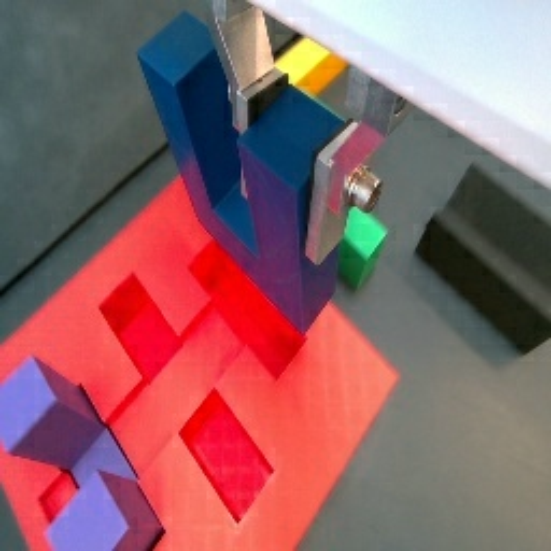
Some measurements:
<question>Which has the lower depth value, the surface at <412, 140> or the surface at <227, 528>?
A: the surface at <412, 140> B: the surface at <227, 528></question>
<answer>B: the surface at <227, 528></answer>
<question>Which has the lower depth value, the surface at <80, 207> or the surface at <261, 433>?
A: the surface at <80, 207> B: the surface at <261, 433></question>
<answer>B: the surface at <261, 433></answer>
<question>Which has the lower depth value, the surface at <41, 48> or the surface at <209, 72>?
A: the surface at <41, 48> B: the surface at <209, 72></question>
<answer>B: the surface at <209, 72></answer>
